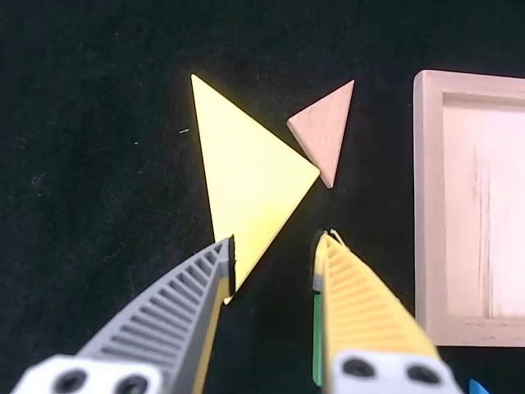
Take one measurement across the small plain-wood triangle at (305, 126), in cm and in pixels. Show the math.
Physical span ≈ 2.6 cm
Opposite edges: (286, 123), (342, 134)
Span in pixels = √((342 − 286)² + (134 − 123)²) = 57 px
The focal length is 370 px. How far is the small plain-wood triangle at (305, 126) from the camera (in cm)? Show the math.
Depth = focal length × physical span ÷ span in pixels = 370 × 2.6 ÷ 57 = 16.9 cm
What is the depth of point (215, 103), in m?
0.16
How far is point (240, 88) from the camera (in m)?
0.16
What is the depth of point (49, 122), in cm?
15.5
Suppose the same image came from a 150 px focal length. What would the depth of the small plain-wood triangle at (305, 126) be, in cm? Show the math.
Depth = focal length × physical span ÷ span in pixels = 150 × 2.6 ÷ 57 = 6.8 cm
